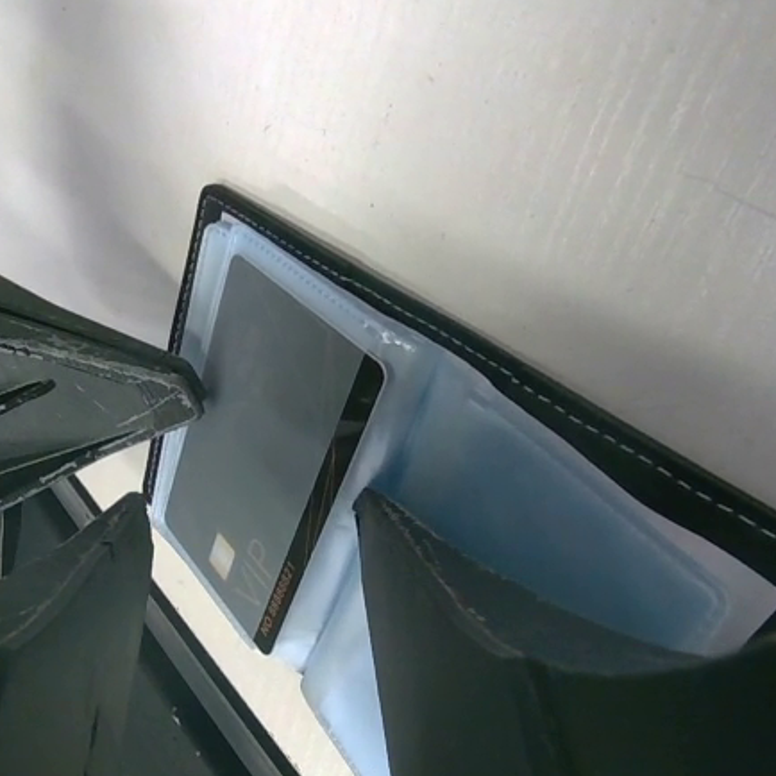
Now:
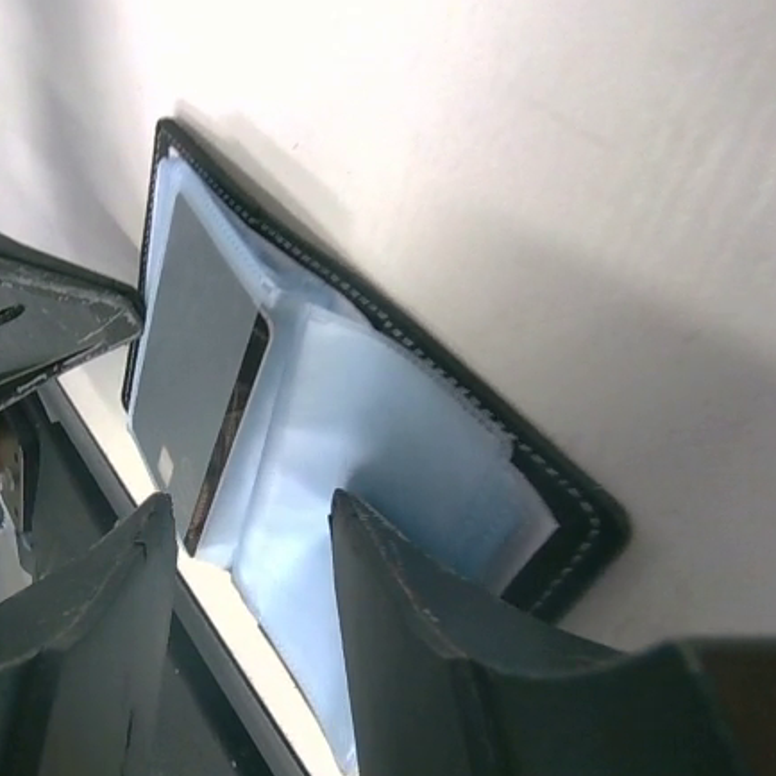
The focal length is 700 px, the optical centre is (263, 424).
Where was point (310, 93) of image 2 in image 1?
[401, 141]
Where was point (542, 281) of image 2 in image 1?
[720, 355]
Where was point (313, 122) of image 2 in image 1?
[405, 172]
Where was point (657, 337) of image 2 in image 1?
out of view
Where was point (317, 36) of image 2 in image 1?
[413, 80]
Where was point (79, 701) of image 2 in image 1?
on the gripper
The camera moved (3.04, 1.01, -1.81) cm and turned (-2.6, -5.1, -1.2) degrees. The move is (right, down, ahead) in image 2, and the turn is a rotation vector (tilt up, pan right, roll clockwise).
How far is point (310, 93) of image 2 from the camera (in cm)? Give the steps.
Same point in image 1: (401, 141)
Lens distortion: small
Corrected for the turn = (401, 141) rotated by (2.6, 5.1, 1.2) degrees = (477, 100)
Parallax in x = 477 − 310 = 167 px
Pixels from centre = 477 − 263 = 214 px
Depth = (focal length × move right − pixels from centre × move ahead) / parallax = (700 × 3.04 − 214 × (-1.81)) / 167 = (2128 − (-387.34)) / 167 = 2515.34 / 167 = 15.1 cm
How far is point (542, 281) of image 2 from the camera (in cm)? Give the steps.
Same point in image 1: (720, 355)
Lens distortion: small
Corrected for the turn = (720, 355) rotated by (2.6, 5.1, 1.2) degrees = (819, 328)
Parallax in x = 819 − 542 = 277 px
Pixels from centre = 819 − 263 = 556 px
Depth = (focal length × move right − pixels from centre × move ahead) / parallax = (700 × 3.04 − 556 × (-1.81)) / 277 = (2128 − (-1006.36)) / 277 = 3134.36 / 277 = 11.3 cm
